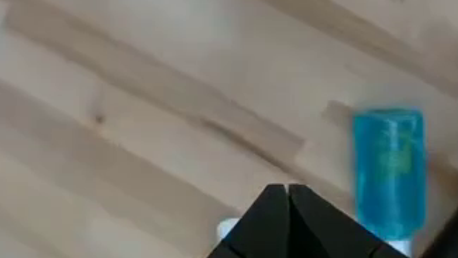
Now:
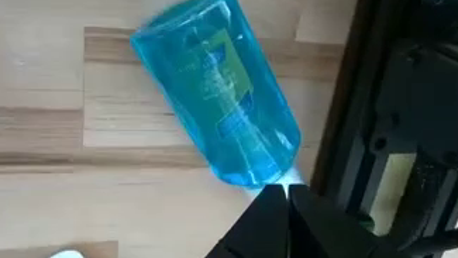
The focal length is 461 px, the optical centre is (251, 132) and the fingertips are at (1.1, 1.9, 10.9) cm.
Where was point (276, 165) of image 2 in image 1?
[401, 229]
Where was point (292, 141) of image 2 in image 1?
[417, 220]
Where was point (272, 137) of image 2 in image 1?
[405, 210]
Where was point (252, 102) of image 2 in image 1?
[404, 180]
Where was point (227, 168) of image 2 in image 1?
[369, 216]
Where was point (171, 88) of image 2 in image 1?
[363, 150]
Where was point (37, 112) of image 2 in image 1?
[282, 130]
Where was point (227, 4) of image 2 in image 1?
[416, 120]
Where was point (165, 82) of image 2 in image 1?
[361, 146]
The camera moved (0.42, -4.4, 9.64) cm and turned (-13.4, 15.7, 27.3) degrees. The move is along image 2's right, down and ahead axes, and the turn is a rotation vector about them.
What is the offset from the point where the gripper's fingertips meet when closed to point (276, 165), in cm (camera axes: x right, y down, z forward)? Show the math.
In image 1: (401, 229)
Lens distortion: small
With the camera's turn undone = (401, 229) rotated by (13.4, -15.7, -27.3) degrees = (274, 75)
Parallax in y = 75 - 165 = -90 px
Pixels from centre = 75 - 132 = -57 px
Depth = (focal length · move down - pixels from centre · move ahead) / parallax = (461 · (-4.4) - (-57) · 9.64) / (-90) = (-2028.4 - (-549.48)) / (-90) = -1478.92 / (-90) = 16.4 cm
Right of the camera = (x - centre x) · depth / focal length = (276 - 251) · 16.4 / 461 = 0.9 cm
Down from the camera = (y - centre y) · depth / focal length = (165 - 132) · 16.4 / 461 = 1.2 cm
Offset = (right, down, depth) - fingertips = (0.9, 1.2, 16.4) - (1.1, 1.9, 10.9) = (-0.2, -0.7, 5.5) cm
Would the fingertips close on that exact spot? no
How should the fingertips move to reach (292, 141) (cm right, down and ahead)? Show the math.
In image 1: (417, 220)
Lens distortion: small
With the camera's turn undone = (417, 220) rotated by (13.4, -15.7, -27.3) degrees = (283, 61)
Parallax in y = 61 - 141 = -80 px
Pixels from centre = 61 - 132 = -71 px
Depth = (focal length · move down - pixels from centre · move ahead) / parallax = (461 · (-4.4) - (-71) · 9.64) / (-80) = (-2028.4 - (-684.44)) / (-80) = -1343.96 / (-80) = 16.8 cm
Right of the camera = (x - centre x) · depth / focal length = (292 - 251) · 16.8 / 461 = 1.5 cm
Down from the camera = (y - centre y) · depth / focal length = (141 - 132) · 16.8 / 461 = 0.3 cm
Offset = (right, down, depth) - fingertips = (1.5, 0.3, 16.8) - (1.1, 1.9, 10.9) = (0.4, -1.6, 5.9) cm
Would the fingertips close on that exact spot? no
